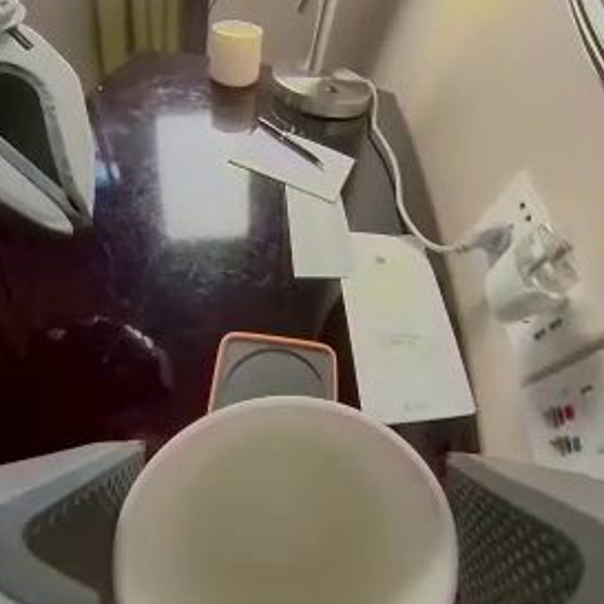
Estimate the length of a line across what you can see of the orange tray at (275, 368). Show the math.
True size ≈ 9.8 cm
Edge pixels: (213, 372), (337, 372)
Size in the image = 337 - 213 = 124 px
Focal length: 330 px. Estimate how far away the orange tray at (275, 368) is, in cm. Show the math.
Distance = focal length · true size / size in the image = 330 · 9.8 / 124 = 26.1 cm
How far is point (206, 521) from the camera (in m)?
0.08
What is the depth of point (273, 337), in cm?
26.9
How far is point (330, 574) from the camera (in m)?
0.09
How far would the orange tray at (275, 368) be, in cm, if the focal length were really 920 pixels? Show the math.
Distance = focal length · true size / size in the image = 920 · 9.8 / 124 = 72.7 cm
